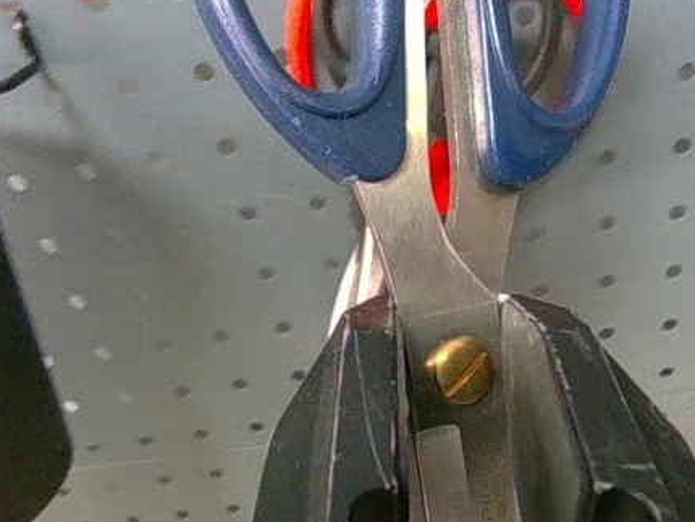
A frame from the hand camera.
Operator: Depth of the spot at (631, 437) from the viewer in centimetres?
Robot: approx. 6.7 centimeters
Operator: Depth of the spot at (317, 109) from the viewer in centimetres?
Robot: approx. 8.5 centimeters
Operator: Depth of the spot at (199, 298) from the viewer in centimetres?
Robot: approx. 24.1 centimeters
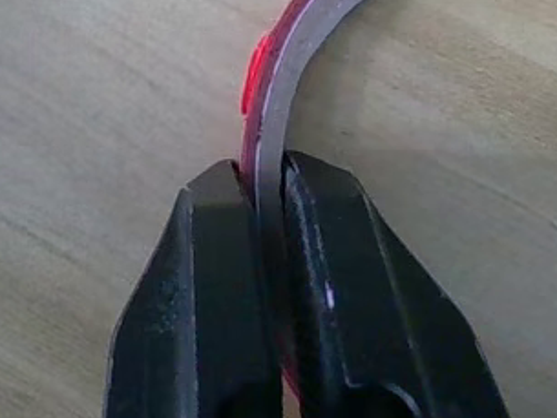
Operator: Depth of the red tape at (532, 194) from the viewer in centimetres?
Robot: approx. 10.8 centimeters
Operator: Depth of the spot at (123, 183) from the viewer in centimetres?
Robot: approx. 10.7 centimeters
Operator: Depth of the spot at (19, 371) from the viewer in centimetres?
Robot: approx. 10.5 centimeters
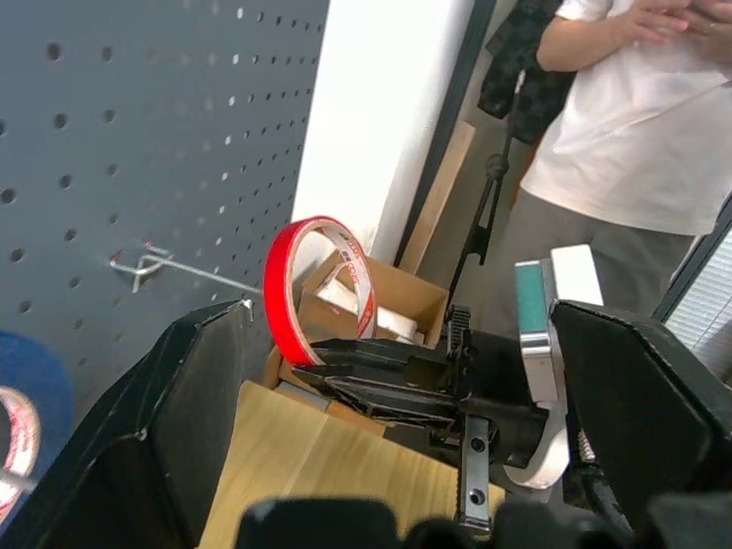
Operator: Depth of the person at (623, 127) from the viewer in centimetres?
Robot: approx. 84.0 centimeters
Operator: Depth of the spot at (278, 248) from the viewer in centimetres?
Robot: approx. 19.2 centimeters
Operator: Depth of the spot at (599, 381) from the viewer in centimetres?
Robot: approx. 8.7 centimeters
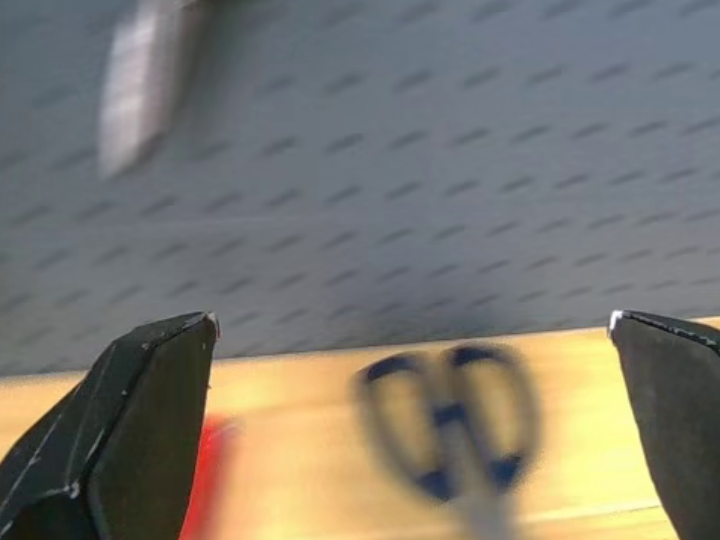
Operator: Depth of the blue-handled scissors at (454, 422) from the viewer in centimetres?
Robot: approx. 27.7 centimeters
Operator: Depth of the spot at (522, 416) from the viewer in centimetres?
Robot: approx. 27.9 centimeters
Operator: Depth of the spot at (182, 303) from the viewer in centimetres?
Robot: approx. 28.7 centimeters
